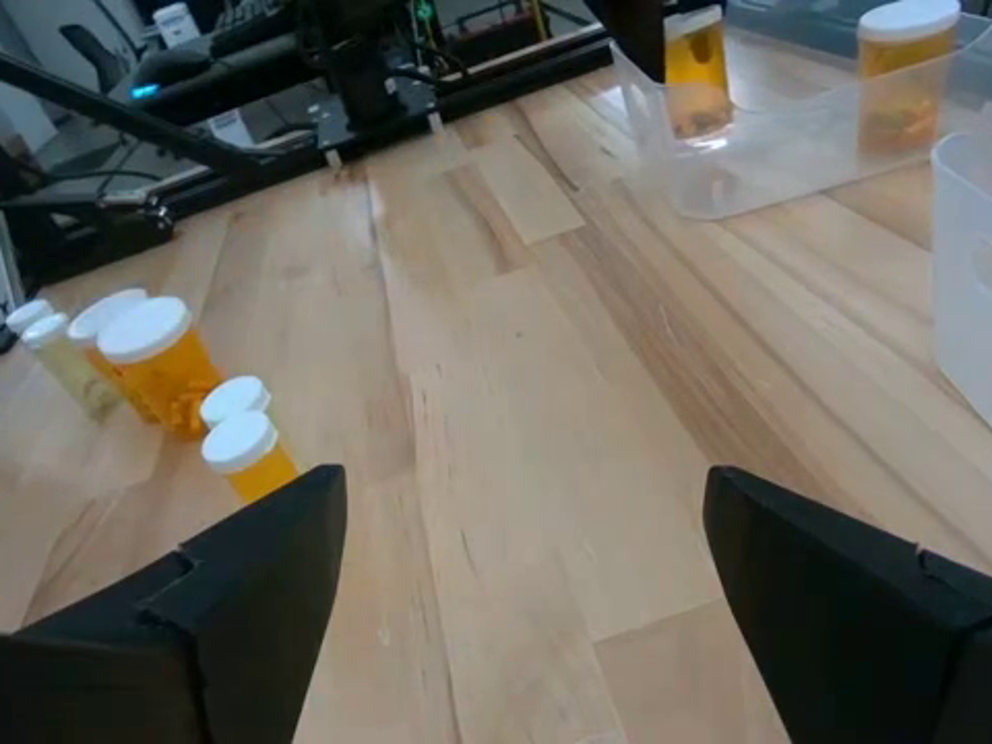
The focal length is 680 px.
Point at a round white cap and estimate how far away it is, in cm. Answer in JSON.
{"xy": [242, 437], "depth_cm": 24.3}
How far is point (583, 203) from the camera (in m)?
0.446
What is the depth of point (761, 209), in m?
0.377
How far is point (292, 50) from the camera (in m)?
0.709
